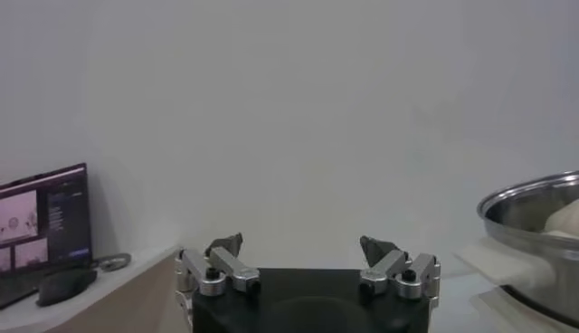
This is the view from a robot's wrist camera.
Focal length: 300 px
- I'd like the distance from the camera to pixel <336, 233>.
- The depth is 68.2 cm.
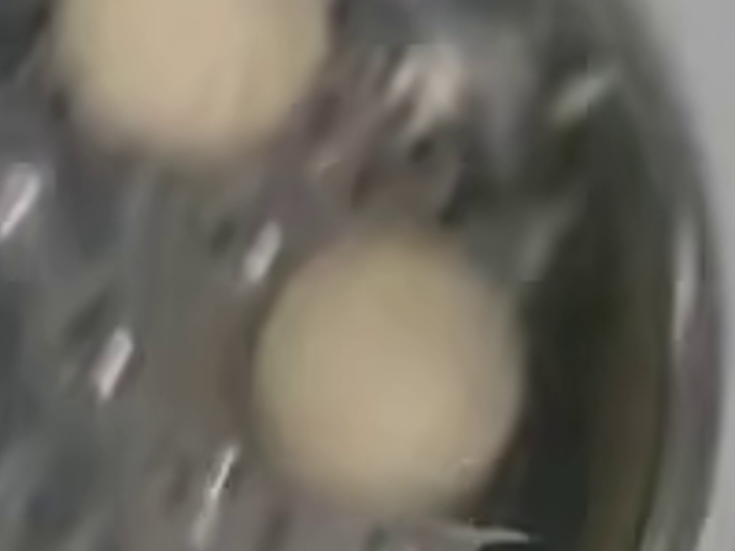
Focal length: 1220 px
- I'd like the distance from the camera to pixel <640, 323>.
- The depth is 34.7 cm.
